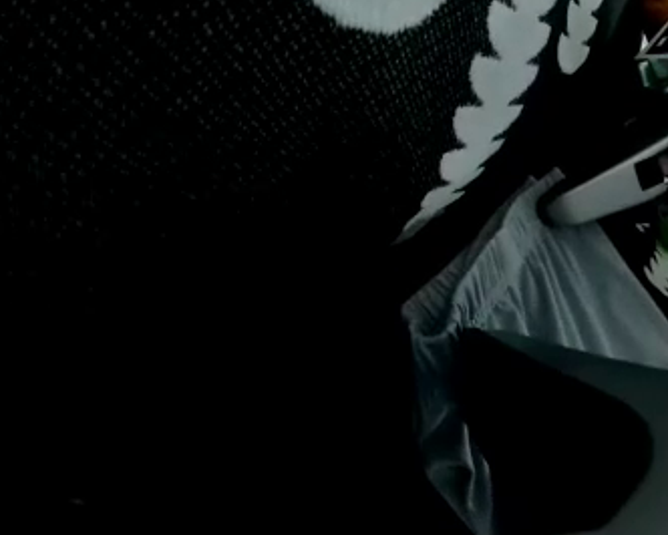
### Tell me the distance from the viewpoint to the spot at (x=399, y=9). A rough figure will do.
The camera sees the spot at (x=399, y=9) at a depth of 5 centimeters.

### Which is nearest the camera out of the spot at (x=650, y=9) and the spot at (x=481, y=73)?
For the spot at (x=650, y=9) versus the spot at (x=481, y=73), closer to the camera is the spot at (x=481, y=73).

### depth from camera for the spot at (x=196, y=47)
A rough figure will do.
Measured from the camera, the spot at (x=196, y=47) is 4 centimeters away.

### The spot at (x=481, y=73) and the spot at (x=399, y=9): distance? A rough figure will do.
The estimated distance from the spot at (x=399, y=9) to the spot at (x=481, y=73) is 5 centimeters.

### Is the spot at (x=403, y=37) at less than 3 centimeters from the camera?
No

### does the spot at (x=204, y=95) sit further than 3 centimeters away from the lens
Yes

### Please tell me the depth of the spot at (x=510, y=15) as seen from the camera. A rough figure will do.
Looking through the camera, the spot at (x=510, y=15) is about 6 centimeters away.

